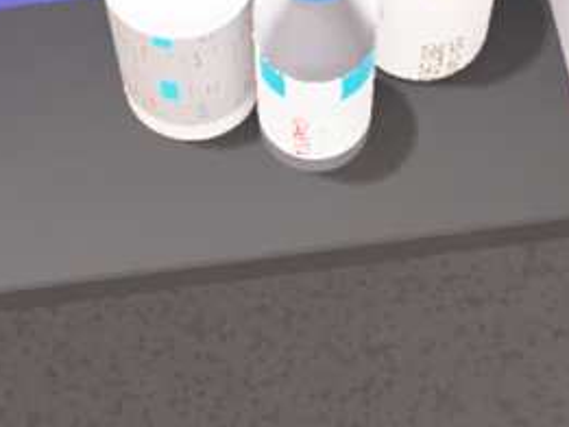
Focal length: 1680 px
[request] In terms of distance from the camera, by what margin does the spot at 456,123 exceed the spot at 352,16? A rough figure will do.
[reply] 12 cm
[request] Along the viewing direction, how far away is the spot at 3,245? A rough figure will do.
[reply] 78 cm
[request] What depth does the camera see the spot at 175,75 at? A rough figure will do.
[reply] 74 cm
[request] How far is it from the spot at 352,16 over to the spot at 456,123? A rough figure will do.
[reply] 14 cm
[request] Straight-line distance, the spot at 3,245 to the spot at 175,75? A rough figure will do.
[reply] 12 cm
